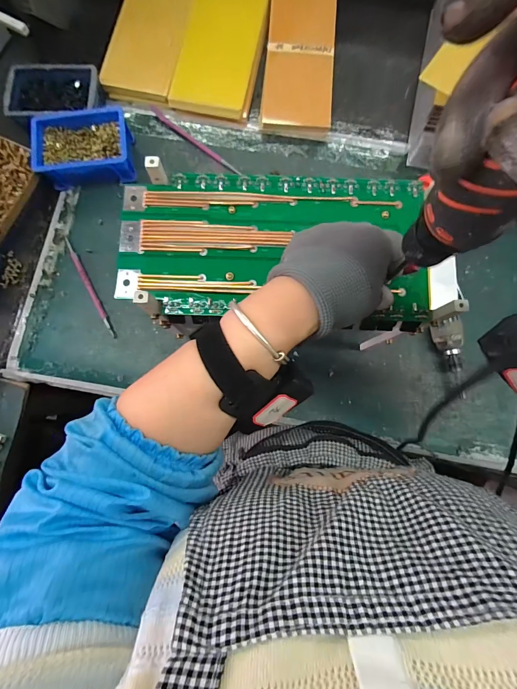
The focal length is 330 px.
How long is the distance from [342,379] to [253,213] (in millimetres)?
300

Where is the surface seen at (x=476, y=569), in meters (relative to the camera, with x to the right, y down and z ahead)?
(0.108, 0.111, 0.164)

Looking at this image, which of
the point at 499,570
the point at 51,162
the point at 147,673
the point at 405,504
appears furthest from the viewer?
the point at 51,162

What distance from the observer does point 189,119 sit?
57.7cm

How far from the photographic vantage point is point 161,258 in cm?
30.9

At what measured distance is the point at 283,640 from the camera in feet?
0.476

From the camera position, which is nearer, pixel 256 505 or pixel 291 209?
pixel 256 505

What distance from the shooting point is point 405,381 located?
1.697ft

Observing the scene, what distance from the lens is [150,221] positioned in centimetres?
31.4

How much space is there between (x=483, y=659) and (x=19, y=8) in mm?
996

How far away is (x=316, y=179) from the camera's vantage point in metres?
0.321

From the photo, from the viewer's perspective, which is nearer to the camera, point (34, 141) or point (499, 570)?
point (499, 570)

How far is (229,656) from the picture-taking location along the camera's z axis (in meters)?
0.141

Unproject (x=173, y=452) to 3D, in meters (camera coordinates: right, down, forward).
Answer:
(-0.056, 0.071, 0.219)

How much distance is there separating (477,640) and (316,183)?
0.337 m

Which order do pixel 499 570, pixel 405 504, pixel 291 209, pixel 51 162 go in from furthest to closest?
pixel 51 162 → pixel 291 209 → pixel 405 504 → pixel 499 570

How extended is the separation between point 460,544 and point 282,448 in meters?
0.232

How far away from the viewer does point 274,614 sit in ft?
0.501

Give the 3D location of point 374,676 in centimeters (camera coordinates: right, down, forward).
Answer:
(4.8, 13.6, 13.6)

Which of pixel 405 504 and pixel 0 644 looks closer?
pixel 0 644

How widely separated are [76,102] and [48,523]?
2.169 feet

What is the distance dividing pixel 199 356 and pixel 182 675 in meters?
0.155

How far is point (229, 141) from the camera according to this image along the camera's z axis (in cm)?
57.7
